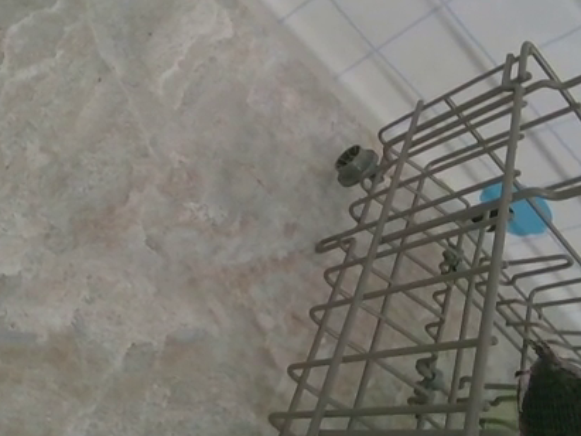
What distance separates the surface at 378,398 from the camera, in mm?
Close to 408 mm.

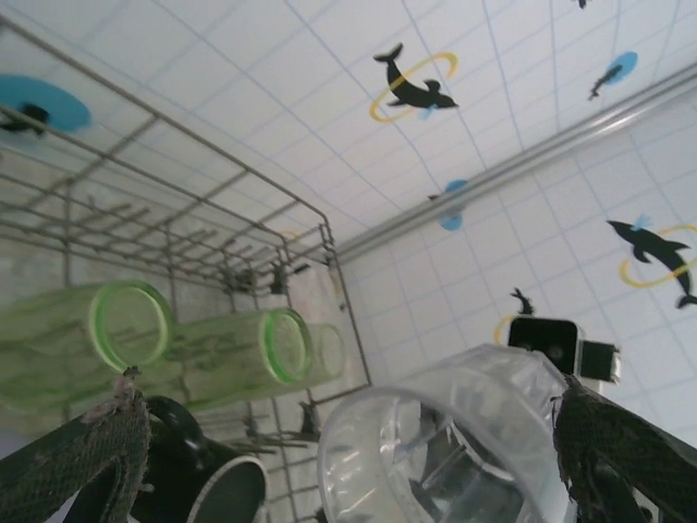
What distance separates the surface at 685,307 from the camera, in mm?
Close to 679 mm.

